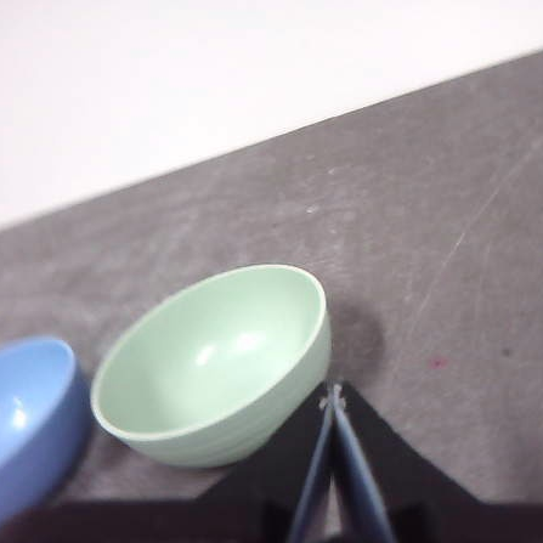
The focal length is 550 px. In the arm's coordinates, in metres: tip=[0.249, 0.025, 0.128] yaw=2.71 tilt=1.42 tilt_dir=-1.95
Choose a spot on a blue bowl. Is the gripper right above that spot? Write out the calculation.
Blue bowl: at (1, 430)
Going straight down, the gripper lands: below the picture
Error right in the picture ≈ -0.278 m
Error up in the picture ≈ 0.177 m
Picture right, in the arm's axes = (cos(yaw), sin(yaw)) = (cos(2.71), sin(2.71)) = (-0.908, 0.418)
Picture up, in the arm's axes = (-sin(yaw), cos(yaw)) = (-0.418, -0.908)
Move = error right × picture right + error up × picture up = -0.278 × (-0.908, 0.418) + 0.177 × (-0.418, -0.908) = (0.178, -0.277) m
Goal = tip + move = (0.249, 0.025) + (0.178, -0.277) = (0.427, -0.252) m
Length of the move = √(0.178² + (-0.277)²) = 0.329 m
Lined up (within 0.02 m)? 0.329 ≥ 0.02, so no
